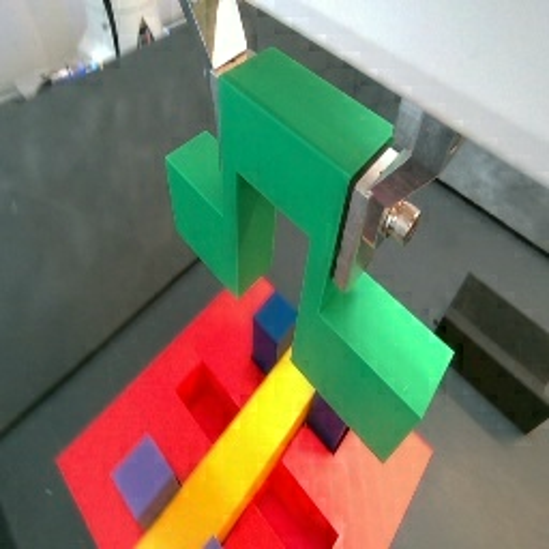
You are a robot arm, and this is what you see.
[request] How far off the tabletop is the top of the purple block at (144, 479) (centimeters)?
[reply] 10.8 centimeters
